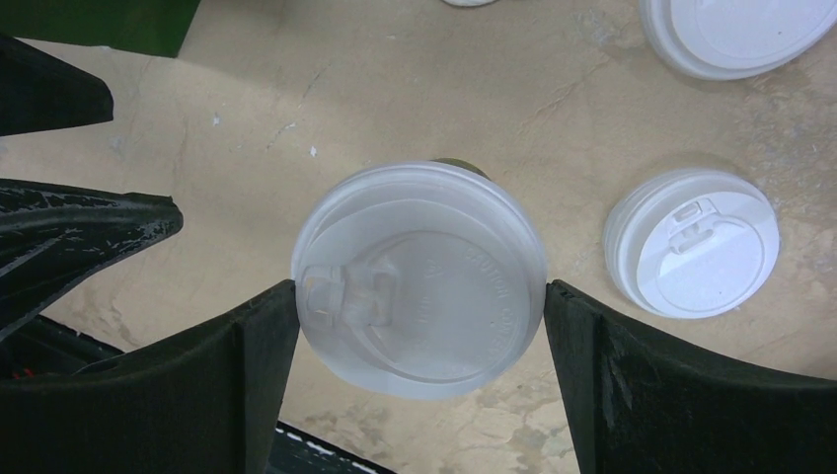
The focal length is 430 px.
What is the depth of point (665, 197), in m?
0.23
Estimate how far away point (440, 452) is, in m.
0.34
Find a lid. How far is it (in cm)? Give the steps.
Pixel: (419, 264)
Edge pixels: (296, 280), (545, 280)
Apparent size = 545 - 296 = 249 px
Physical size ~ 8.0 cm
Depth = focal length * physical size / apparent size = 430 * 8.0 / 249 = 13.8 cm
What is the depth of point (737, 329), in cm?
27.0
